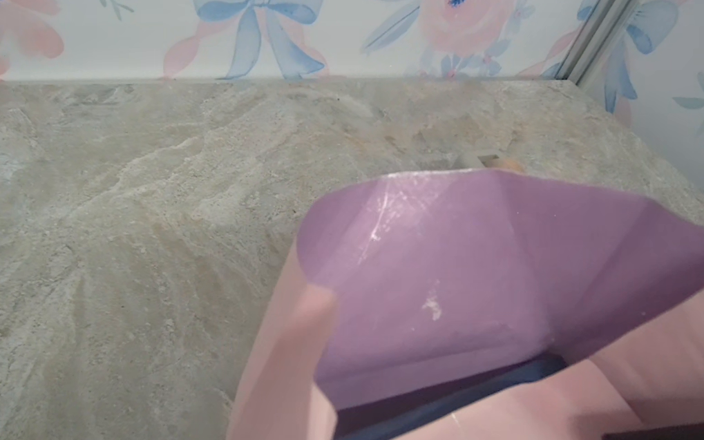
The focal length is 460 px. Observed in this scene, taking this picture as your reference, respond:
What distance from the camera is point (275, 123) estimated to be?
44.7 centimetres

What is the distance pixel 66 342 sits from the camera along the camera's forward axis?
251 mm

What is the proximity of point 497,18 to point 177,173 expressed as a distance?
0.474m

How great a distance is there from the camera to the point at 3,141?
338 mm

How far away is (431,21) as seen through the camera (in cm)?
58.8

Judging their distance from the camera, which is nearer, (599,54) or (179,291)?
(179,291)

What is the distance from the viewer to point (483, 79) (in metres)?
0.642

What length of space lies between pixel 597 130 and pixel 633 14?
0.188 meters

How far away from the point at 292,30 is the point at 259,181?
20.8 cm

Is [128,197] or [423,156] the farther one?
[423,156]

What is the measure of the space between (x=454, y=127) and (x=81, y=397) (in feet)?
1.429

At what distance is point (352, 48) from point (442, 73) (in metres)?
0.154

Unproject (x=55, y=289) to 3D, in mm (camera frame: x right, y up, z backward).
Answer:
(-184, -40, -271)

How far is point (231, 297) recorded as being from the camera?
0.989ft

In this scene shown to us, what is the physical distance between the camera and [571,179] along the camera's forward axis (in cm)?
52.4

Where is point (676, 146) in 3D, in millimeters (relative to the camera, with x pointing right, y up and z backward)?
(421, 89, -655)

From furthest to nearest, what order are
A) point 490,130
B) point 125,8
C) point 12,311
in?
point 490,130 > point 125,8 > point 12,311

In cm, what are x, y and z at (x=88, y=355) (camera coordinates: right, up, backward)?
(-14.9, -7.2, -24.9)

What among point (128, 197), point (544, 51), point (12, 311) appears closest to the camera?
point (12, 311)

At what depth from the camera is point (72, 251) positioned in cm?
29.1

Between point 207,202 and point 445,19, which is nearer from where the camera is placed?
point 207,202

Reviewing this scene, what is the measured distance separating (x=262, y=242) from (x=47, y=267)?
0.142 meters

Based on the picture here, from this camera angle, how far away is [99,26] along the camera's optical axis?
0.419m
